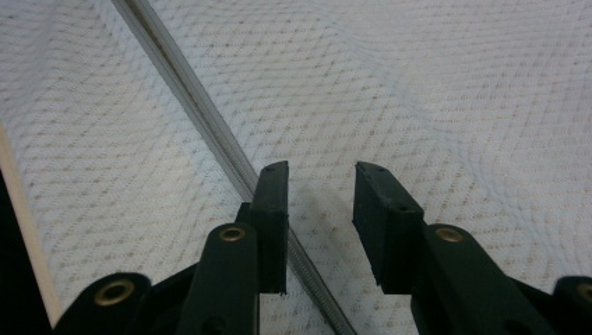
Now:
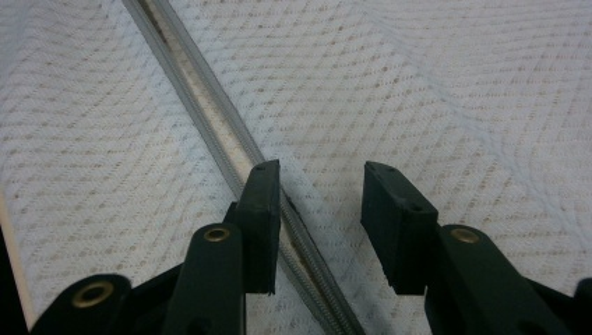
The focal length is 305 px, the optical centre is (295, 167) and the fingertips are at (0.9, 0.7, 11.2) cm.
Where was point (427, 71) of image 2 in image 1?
[403, 90]
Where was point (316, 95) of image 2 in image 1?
[301, 110]
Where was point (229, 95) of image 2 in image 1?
[223, 115]
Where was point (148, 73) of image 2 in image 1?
[149, 84]
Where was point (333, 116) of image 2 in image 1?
[317, 129]
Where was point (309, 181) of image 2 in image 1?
[295, 190]
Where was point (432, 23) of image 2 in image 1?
[407, 45]
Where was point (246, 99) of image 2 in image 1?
[238, 119]
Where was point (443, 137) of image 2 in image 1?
[417, 147]
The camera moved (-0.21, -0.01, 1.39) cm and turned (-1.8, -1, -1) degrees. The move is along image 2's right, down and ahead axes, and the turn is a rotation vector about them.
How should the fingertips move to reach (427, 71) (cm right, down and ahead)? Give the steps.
Match in image 1: (403, 90)
Lens distortion: small
Corrected for the turn = (403, 90) rotated by (1.8, 1, 1) degrees = (411, 81)
Parallax in x = 411 - 427 = -16 px
Pixels from centre = 411 - 295 = 116 px
Depth = (focal length * move right - pixels from centre * move ahead) / parallax = (305 * (-0.21) - 116 * 1.39) / (-16) = (-64.05 - 161.24) / (-16) = -225.29 / (-16) = 14.1 cm
Right of the camera = (x - centre x) * depth / focal length = (427 - 295) * 14.1 / 305 = 6.1 cm
Down from the camera = (y - centre y) * depth / focal length = (71 - 167) * 14.1 / 305 = -4.4 cm
Offset = (right, down, depth) - fingertips = (6.1, -4.4, 14.1) - (0.9, 0.7, 11.2) = (5.2, -5.1, 2.9) cm
Between the fingers? no
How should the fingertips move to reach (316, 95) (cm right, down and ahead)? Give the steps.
Match in image 1: (301, 110)
Lens distortion: small
Corrected for the turn = (301, 110) rotated by (1.8, 1, 1) degrees = (307, 100)
Parallax in x = 307 - 316 = -9 px, too small to triangulate
Estimated depth ~ 12.7 cm
Right of the camera = (x - centre x) * depth / focal length = (316 - 295) * 12.7 / 305 = 0.9 cm
Down from the camera = (y - centre y) * depth / focal length = (95 - 167) * 12.7 / 305 = -3.0 cm
Offset = (right, down, depth) - fingertips = (0.9, -3.0, 12.7) - (0.9, 0.7, 11.2) = (0.0, -3.7, 1.5) cm
Between the fingers? no
